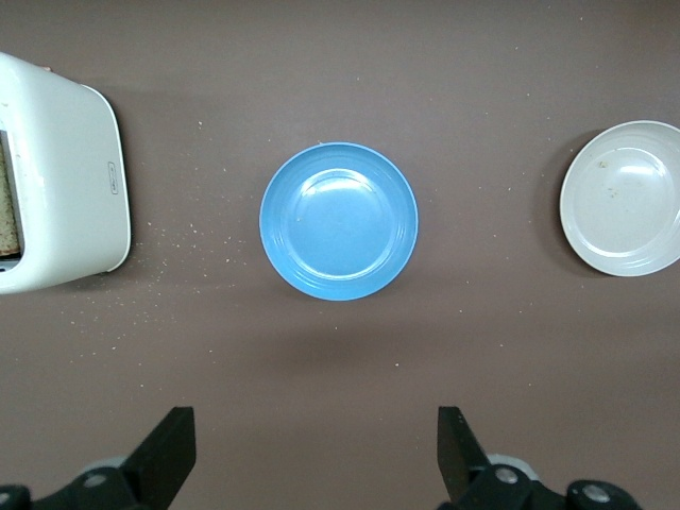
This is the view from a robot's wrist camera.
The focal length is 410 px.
* **the spot at pixel x=549, y=239 range from camera:** 55.4 cm
* **measured distance the spot at pixel x=38, y=44 to the spot at pixel x=423, y=381:** 65.7 cm
* **the spot at pixel x=38, y=44 distance to camera:** 50.0 cm
* **the spot at pixel x=580, y=61 camera range:** 52.1 cm
* **the spot at pixel x=423, y=381 range from camera:** 58.0 cm
